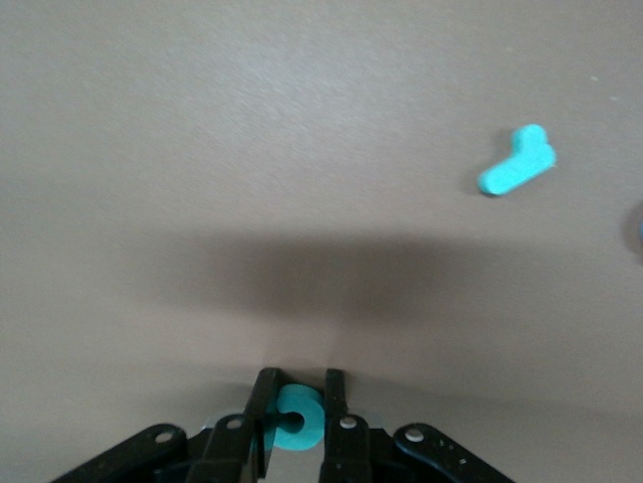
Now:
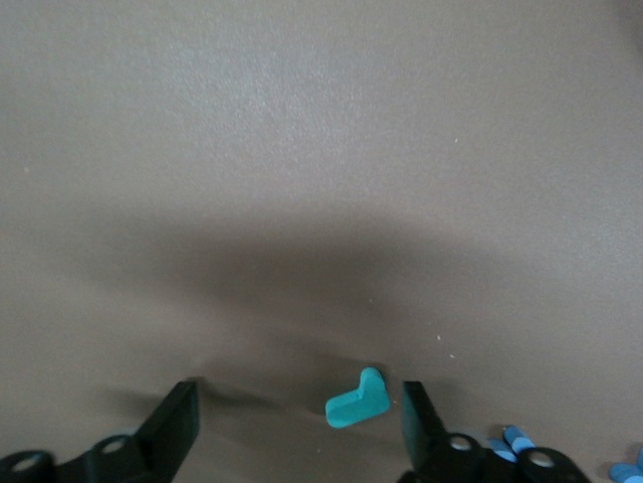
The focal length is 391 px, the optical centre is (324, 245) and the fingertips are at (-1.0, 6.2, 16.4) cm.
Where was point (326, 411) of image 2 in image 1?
[480, 182]
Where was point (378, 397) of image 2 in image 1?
[540, 151]
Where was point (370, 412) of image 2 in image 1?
[534, 167]
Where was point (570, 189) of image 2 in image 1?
out of view
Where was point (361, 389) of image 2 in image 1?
[518, 150]
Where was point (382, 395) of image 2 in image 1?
[545, 148]
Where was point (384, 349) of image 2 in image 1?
[532, 108]
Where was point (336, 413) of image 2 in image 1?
[494, 178]
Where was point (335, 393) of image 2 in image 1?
[486, 166]
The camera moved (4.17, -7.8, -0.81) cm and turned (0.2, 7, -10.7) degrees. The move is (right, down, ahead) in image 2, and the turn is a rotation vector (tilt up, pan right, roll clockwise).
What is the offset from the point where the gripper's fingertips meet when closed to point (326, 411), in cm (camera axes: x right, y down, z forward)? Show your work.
In image 1: (480, 182)
Lens distortion: small
Without the rotation = (480, 182) rotated by (-0.2, -7, 10.7) degrees = (435, 210)
Shift in y = 210 - 411 = -201 px
Pixels from centre = 210 - 245 = -35 px
Depth = (focal length * move down - pixels from centre * move ahead) / shift = (391 * (-7.8) - (-35) * (-0.81)) / (-201) = (-3049.8 - 28.35) / (-201) = -3078.15 / (-201) = 15.3 cm
Right of the camera = (x - centre x) * depth / focal length = (326 - 324) * 15.3 / 391 = 0.1 cm
Down from the camera = (y - centre y) * depth / focal length = (411 - 245) * 15.3 / 391 = 6.5 cm
From the fingertips = (right, down, depth) - fingertips = (0.1, 6.5, 15.3) - (-1.0, 6.2, 16.4) = (1.1, 0.3, -1.1) cm
If I closed now, would that point be between the fingertips? yes
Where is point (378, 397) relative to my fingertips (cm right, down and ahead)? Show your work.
In image 1: (540, 151)
Lens distortion: small
Without the rotation = (540, 151) rotated by (-0.2, -7, 10.7) degrees = (494, 193)
Shift in y = 193 - 397 = -204 px
Pixels from centre = 193 - 245 = -52 px
Depth = (focal length * move down - pixels from centre * move ahead) / shift = (391 * (-7.8) - (-52) * (-0.81)) / (-204) = (-3049.8 - 42.12) / (-204) = -3091.92 / (-204) = 15.2 cm
Right of the camera = (x - centre x) * depth / focal length = (378 - 324) * 15.2 / 391 = 2.1 cm
Down from the camera = (y - centre y) * depth / focal length = (397 - 245) * 15.2 / 391 = 5.9 cm
From the fingertips = (right, down, depth) - fingertips = (2.1, 5.9, 15.2) - (-1.0, 6.2, 16.4) = (3.1, -0.3, -1.2) cm
If I closed now, would that point be between the fingertips? maybe
